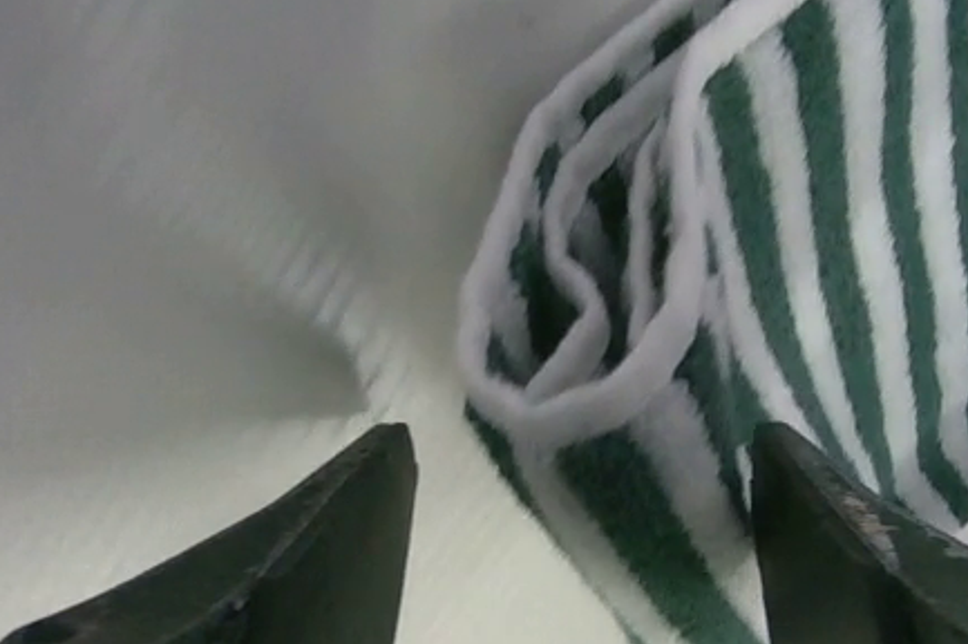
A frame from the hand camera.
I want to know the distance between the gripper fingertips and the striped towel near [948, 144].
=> 3.8 in
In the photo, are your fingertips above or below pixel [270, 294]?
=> below
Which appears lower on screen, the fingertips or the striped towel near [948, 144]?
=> the fingertips
